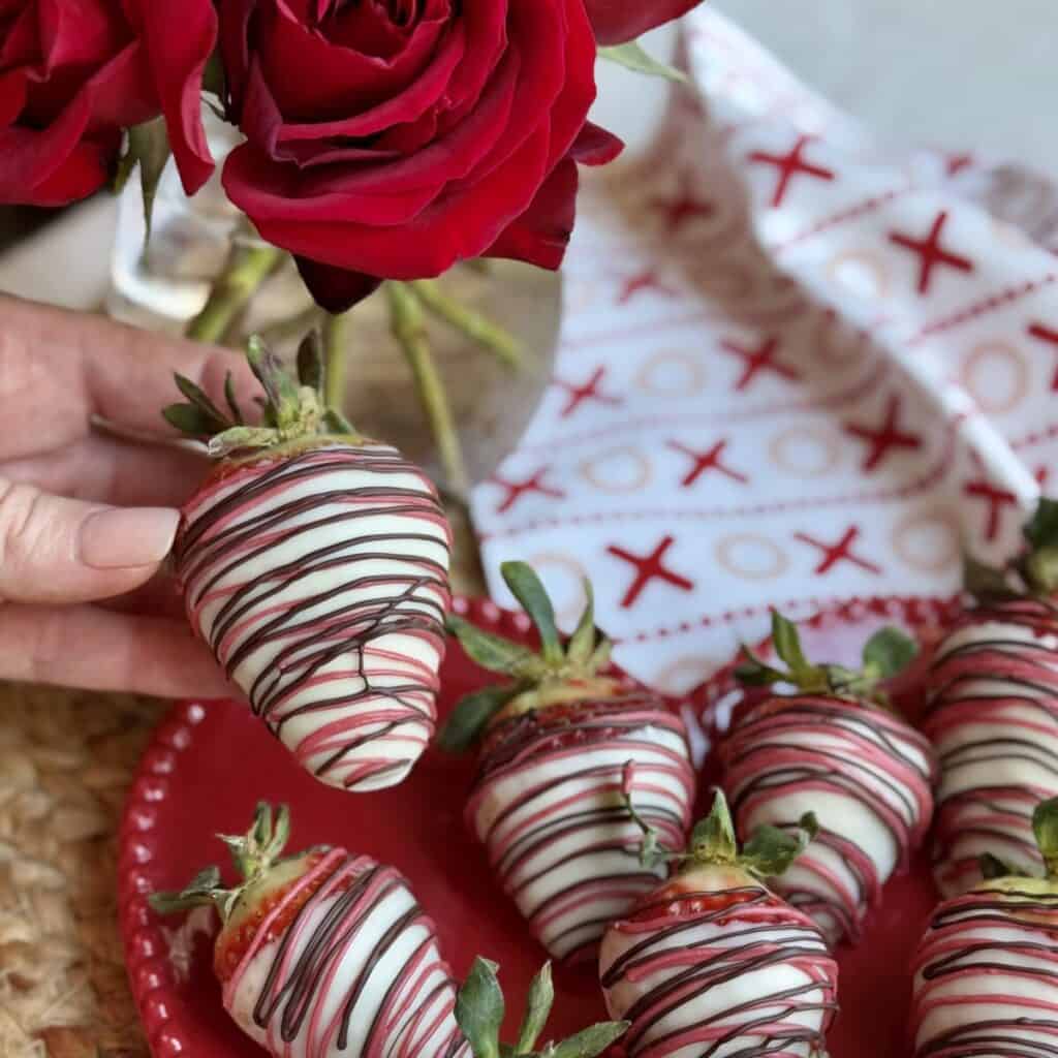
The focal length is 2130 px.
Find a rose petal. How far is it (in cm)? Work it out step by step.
Pixel: (336, 284)
Edge pixels: (298, 270), (372, 293)
Apparent span = √((372 − 298)² + (293 − 270)²) = 77 px
Real span ≈ 1.2 cm
Depth = focal length × real span ÷ apparent span = 2130 × 1.2 ÷ 77 = 33.2 cm
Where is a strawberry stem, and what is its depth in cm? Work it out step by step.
Pixel: (278, 405)
Edge pixels: (168, 421), (324, 397)
Apparent span = √((324 − 168)² + (421 − 397)²) = 158 px
Real span ≈ 2.5 cm
Depth = focal length × real span ÷ apparent span = 2130 × 2.5 ÷ 158 = 33.7 cm
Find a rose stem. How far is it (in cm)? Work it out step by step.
Pixel: (427, 382)
Edge pixels: (395, 282), (465, 494)
Apparent span = √((465 − 395)² + (494 − 282)²) = 223 px
Real span ≈ 4.5 cm
Depth = focal length × real span ÷ apparent span = 2130 × 4.5 ÷ 223 = 43.0 cm
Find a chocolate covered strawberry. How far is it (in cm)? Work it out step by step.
Pixel: (318, 576)
Edge pixels: (252, 344), (382, 785)
Apparent span = √((382 − 252)² + (785 − 344)²) = 460 px
Real span ≈ 7.0 cm
Depth = focal length × real span ÷ apparent span = 2130 × 7.0 ÷ 460 = 32.4 cm
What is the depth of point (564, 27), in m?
0.295
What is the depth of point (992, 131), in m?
0.547
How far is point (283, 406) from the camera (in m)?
0.333
